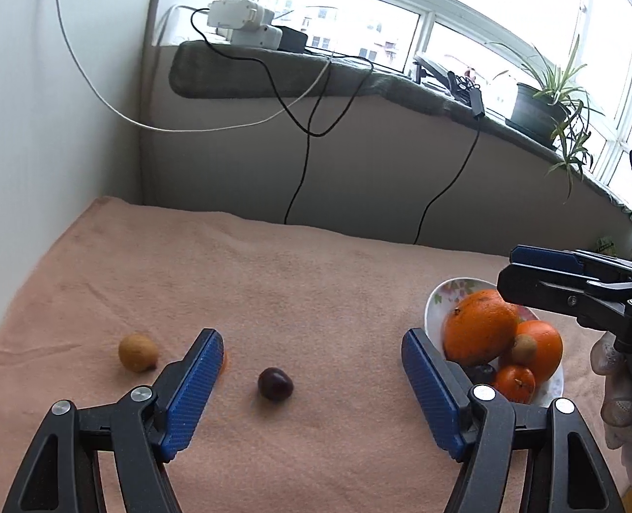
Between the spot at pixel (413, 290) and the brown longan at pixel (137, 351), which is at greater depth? The spot at pixel (413, 290)
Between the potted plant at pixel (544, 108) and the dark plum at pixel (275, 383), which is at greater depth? The potted plant
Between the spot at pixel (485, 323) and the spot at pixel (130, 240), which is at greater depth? The spot at pixel (130, 240)
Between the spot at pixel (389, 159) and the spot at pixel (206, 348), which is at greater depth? The spot at pixel (389, 159)
